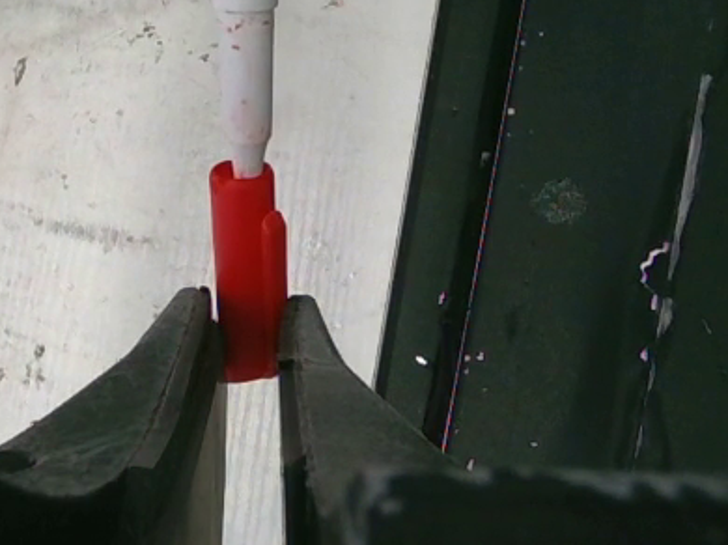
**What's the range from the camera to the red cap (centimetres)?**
Close to 13 centimeters.

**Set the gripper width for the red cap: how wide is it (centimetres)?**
1 centimeter, roughly.

